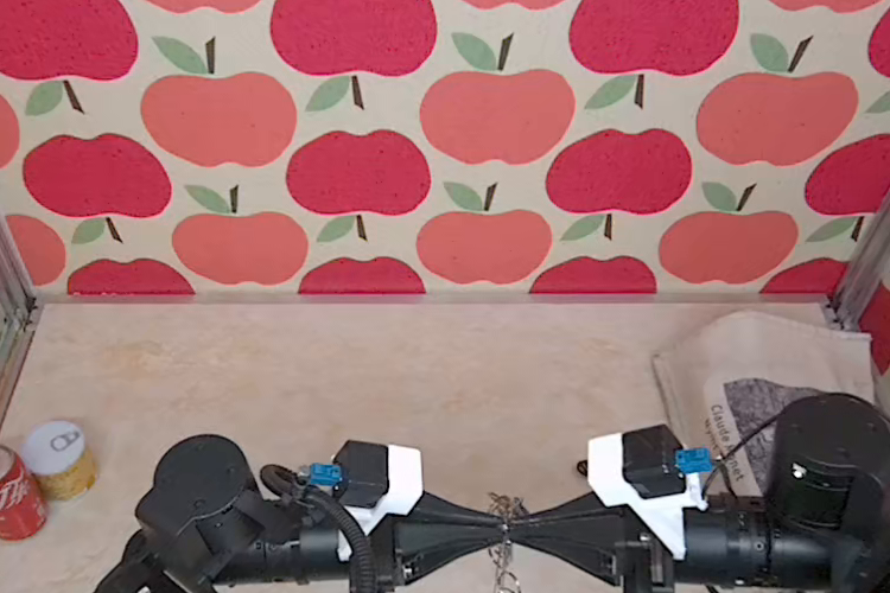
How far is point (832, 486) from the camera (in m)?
0.465
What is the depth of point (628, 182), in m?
1.141
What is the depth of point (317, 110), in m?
1.065
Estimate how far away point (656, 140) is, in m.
1.098
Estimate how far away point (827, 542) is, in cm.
50.7
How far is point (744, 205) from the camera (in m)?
1.164
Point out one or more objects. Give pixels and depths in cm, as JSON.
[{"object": "yellow can white lid", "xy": [57, 452], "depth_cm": 101.2}, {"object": "red soda can", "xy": [10, 498], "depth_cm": 93.1}]
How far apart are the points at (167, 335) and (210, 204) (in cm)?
19.1
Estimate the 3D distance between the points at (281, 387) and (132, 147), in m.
0.357
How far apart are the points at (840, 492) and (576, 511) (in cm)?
15.1
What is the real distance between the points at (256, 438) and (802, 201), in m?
0.785
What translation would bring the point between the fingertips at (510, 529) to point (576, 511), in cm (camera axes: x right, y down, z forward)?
3.7, -1.6, -2.7
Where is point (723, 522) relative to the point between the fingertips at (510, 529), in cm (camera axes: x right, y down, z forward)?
12.0, -1.4, -5.4
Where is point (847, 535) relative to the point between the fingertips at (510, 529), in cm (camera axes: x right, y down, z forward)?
17.2, -1.3, -9.8
